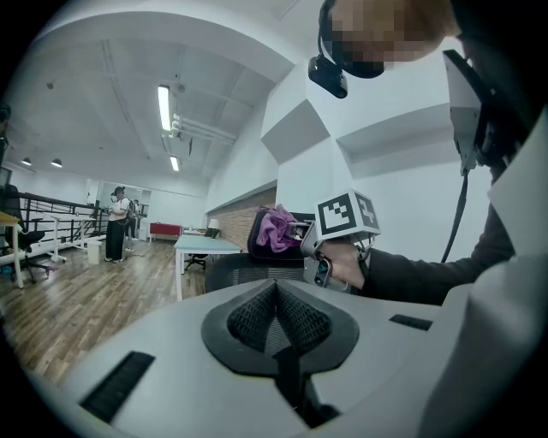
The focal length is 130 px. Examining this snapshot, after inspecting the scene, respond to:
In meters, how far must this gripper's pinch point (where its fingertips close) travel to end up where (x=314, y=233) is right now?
0.11

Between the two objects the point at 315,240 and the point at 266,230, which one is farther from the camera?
the point at 266,230

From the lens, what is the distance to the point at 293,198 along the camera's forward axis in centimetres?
70.1

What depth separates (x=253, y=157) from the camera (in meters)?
1.44

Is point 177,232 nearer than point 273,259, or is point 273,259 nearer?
point 273,259

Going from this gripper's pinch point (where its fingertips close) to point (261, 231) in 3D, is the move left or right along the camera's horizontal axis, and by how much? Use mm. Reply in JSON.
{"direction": "left", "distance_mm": 36}

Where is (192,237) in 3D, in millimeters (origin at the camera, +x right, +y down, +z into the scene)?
(-1448, 363, 2037)

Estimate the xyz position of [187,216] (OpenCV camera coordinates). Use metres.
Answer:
(-3.270, 0.000, 4.353)

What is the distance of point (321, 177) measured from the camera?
0.56 m

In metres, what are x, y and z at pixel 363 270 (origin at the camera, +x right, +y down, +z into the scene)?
(0.132, 0.080, 0.161)

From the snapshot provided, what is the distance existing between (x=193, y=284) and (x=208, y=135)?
2873 mm

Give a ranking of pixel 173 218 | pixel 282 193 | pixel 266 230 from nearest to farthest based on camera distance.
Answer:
pixel 266 230, pixel 282 193, pixel 173 218

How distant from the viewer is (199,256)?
2660 millimetres

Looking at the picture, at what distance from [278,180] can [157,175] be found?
5393 mm

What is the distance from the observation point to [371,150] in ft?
1.72

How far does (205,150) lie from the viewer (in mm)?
3214

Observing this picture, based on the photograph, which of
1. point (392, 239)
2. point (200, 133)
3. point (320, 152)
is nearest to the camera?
point (392, 239)

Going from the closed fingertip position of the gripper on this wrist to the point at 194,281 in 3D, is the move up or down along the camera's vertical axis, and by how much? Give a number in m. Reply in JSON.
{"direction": "down", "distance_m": 1.085}

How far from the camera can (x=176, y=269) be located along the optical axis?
118.5 cm

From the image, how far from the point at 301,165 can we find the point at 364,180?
1.097 ft

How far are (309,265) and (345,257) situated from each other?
6.4cm

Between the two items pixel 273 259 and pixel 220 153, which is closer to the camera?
pixel 273 259

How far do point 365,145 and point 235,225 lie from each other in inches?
76.63

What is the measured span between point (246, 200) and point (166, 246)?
13.273 ft

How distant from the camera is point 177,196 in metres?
4.17

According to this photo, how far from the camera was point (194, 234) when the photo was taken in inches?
103.32

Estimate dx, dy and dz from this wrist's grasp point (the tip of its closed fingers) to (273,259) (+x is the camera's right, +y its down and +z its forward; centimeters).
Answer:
(-1.0, 5.2, 19.7)
